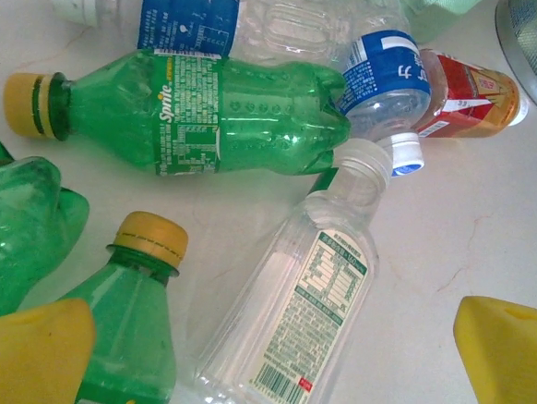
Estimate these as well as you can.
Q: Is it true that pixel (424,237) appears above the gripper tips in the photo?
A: Yes.
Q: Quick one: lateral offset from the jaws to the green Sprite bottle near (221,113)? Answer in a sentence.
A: The horizontal offset in the image from the tool tip to the green Sprite bottle near (221,113) is 0.9 inches left.
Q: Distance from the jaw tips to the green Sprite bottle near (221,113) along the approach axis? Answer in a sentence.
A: Along the tool axis, the green Sprite bottle near (221,113) sits beyond the tool tip by 3.5 inches.
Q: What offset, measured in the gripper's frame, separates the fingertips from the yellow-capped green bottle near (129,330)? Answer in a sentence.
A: In the end effector's own frame, reaching the yellow-capped green bottle near (129,330) takes a move of 2.1 inches left, 1.4 inches down and 1.1 inches forward.
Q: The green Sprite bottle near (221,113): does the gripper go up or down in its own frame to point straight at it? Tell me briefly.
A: Move the gripper up.
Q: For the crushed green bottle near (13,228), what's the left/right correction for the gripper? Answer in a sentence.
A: Laterally, the crushed green bottle near (13,228) lies away from the gripper tips by 3.5 inches left.
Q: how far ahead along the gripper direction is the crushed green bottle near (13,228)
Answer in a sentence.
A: Along the gripper's pointing direction, the crushed green bottle near (13,228) lies ahead of the fingertips by 1.4 inches.
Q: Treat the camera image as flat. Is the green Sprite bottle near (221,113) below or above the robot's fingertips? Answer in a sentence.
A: The green Sprite bottle near (221,113) appears above the robot's fingertips in the camera image.
